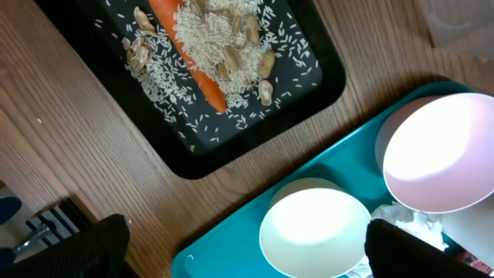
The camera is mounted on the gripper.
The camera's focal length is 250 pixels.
(1) How far must the end effector travel sideways and vertically to aim directly at the carrot seen at (196, 73)?
A) 4.7 centimeters left and 2.5 centimeters up
B) 4.7 centimeters right and 2.5 centimeters up
C) 4.7 centimeters right and 2.5 centimeters down
D) 4.7 centimeters left and 2.5 centimeters down
Solution: A)
(2) Are you pointing at the black tray seen at (297, 92) closely enough that the miss is under 3 centimeters?
A) Yes
B) No
Solution: B)
(3) How far forward until the jaws are level with the black tray seen at (297, 92)?
A) 11.0 centimeters
B) 18.2 centimeters
C) 49.4 centimeters
D) 29.9 centimeters
Solution: B)
(4) Does the TCP fall short of the carrot seen at (196, 73) after 9 centimeters along its heading?
A) Yes
B) No
Solution: A)
